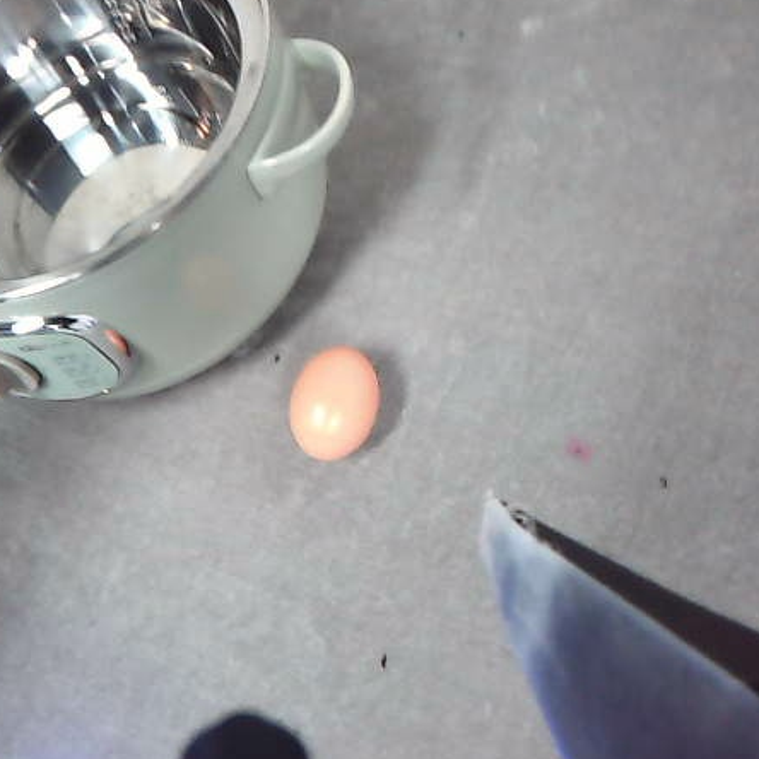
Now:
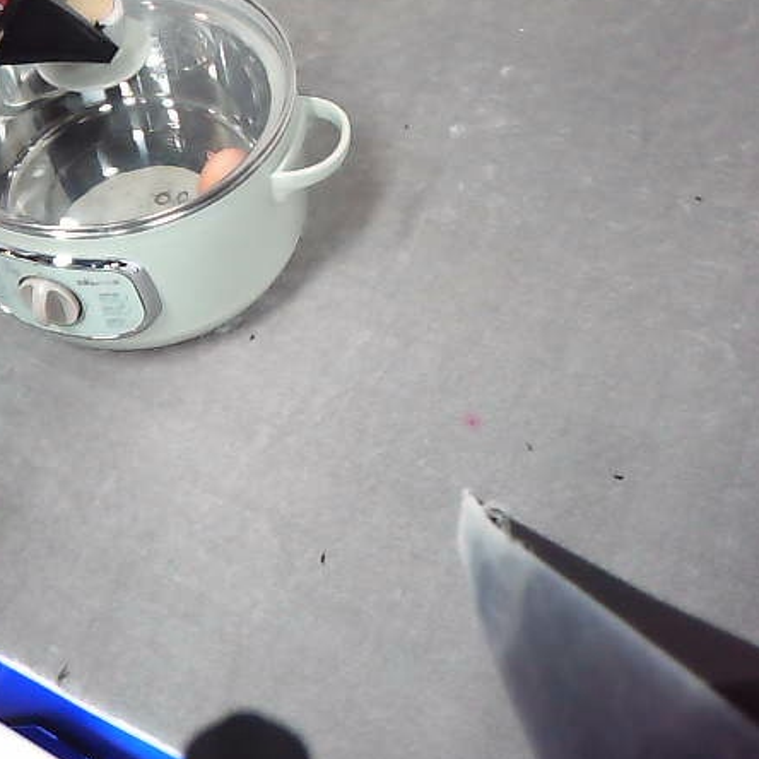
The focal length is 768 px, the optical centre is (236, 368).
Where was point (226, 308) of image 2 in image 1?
[230, 335]
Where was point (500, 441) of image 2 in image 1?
[620, 478]
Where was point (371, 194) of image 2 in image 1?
[419, 137]
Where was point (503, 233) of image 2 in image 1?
[606, 165]
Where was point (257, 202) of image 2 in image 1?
[238, 201]
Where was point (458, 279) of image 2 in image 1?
[546, 243]
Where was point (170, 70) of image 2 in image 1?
[120, 29]
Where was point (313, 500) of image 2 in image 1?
[366, 578]
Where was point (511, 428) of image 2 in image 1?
[636, 456]
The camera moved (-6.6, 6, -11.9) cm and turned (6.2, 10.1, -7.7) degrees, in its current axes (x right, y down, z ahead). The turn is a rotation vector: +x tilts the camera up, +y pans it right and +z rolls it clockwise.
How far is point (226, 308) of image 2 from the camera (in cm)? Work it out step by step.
Match in image 1: (230, 335)
Lens distortion: small
With the camera's turn undone = (230, 335) rotated by (-6.2, -10.1, 7.7) degrees = (92, 409)
Parallax in x = 92 - 226 = -134 px
Pixels from centre = 92 - 236 = -144 px
Depth = (focal length × move right - pixels from centre × move ahead) / parallax = (768 × (-6.6) - (-144) × (-11.9)) / (-134) = (-5068.8 - 1713.6) / (-134) = -6782.4 / (-134) = 50.6 cm
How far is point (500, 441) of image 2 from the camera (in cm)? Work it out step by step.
Match in image 1: (620, 478)
Lens distortion: small
With the camera's turn undone = (620, 478) rotated by (-6.2, -10.1, 7.7) degrees = (448, 594)
Parallax in y = 594 - 441 = 153 px
Pixels from centre = 594 - 368 = 226 px
Depth = (focal length × move down - pixels from centre × move ahead) / parallax = (768 × 6 - 226 × (-11.9)) / 153 = (4608 - (-2689.4)) / 153 = 7297.4 / 153 = 47.7 cm
